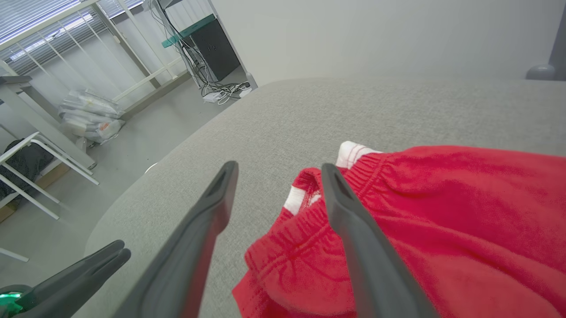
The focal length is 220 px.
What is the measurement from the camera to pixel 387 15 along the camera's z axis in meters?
0.487

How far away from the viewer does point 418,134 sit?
223 mm

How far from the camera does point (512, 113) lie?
0.669 ft

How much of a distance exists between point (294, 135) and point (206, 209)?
229mm

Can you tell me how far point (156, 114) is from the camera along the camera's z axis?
2015 millimetres

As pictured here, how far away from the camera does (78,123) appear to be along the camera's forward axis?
5.806ft

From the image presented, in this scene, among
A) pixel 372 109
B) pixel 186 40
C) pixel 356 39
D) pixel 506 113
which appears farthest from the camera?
pixel 186 40

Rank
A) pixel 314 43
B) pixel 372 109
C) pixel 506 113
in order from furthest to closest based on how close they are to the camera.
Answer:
pixel 314 43, pixel 372 109, pixel 506 113

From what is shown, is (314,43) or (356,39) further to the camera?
(314,43)

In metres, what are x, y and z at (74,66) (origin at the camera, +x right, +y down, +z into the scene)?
(-1.758, -0.772, 1.757)

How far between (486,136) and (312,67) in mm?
630

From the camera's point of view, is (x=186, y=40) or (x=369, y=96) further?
(x=186, y=40)

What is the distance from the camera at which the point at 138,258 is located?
225mm

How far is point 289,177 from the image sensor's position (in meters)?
0.234

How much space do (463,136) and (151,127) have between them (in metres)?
2.084

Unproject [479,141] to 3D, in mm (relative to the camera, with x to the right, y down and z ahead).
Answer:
(175, -14, 188)

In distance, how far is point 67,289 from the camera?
0.490ft

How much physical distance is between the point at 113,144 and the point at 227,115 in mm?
2033

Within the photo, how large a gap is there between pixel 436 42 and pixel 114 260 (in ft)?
2.104

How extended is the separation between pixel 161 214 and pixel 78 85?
2384 millimetres

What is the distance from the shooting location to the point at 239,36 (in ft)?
2.941

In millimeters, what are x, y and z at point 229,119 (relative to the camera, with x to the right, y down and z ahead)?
(-103, -73, 424)
